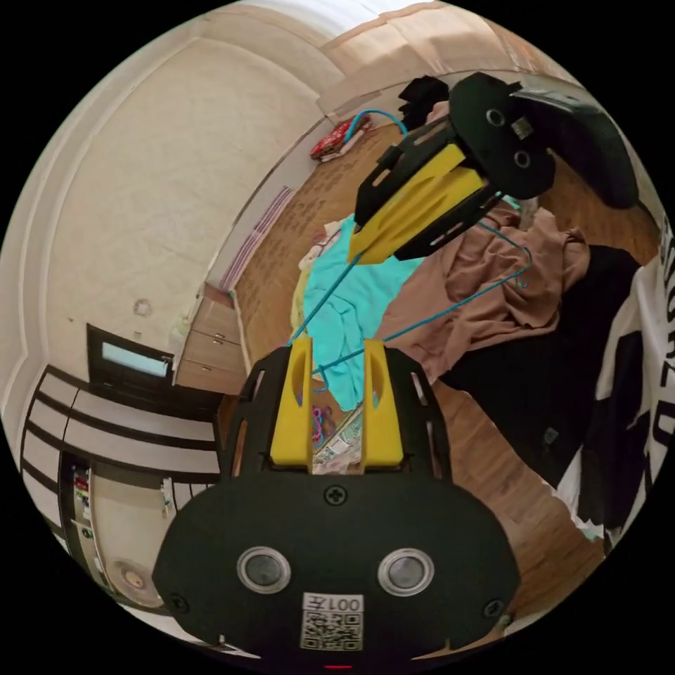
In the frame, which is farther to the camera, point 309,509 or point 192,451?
point 192,451

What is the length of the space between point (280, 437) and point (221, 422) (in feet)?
12.151

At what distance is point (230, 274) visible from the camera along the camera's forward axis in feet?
6.351

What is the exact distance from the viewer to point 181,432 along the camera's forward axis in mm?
2355

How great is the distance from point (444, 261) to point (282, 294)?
92.1 centimetres

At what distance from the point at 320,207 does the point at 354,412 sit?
129.6cm

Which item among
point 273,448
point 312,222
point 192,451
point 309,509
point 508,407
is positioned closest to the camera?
point 309,509

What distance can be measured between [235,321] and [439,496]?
223.6cm

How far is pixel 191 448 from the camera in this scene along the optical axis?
2.288 meters

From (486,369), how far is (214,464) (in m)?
3.559

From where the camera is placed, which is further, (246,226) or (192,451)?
(192,451)

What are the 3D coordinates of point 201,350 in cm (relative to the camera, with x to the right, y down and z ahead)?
(-155.6, 8.3, 187.4)

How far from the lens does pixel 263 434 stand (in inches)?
2.64

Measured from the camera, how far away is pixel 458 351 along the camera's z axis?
33.5 centimetres

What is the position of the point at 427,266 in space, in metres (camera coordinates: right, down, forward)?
(0.207, -0.186, 0.435)

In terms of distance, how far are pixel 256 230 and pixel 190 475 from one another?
3346 mm

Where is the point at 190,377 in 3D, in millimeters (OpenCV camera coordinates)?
(-1829, 423, 1968)

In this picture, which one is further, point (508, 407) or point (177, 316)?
point (177, 316)

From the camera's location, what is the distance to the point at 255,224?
1.775 m

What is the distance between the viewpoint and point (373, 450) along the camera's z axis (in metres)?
0.064

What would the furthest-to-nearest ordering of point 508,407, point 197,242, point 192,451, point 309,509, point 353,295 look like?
point 192,451 → point 197,242 → point 353,295 → point 508,407 → point 309,509

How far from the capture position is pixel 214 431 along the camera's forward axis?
9.250 ft

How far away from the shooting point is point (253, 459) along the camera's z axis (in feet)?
0.191
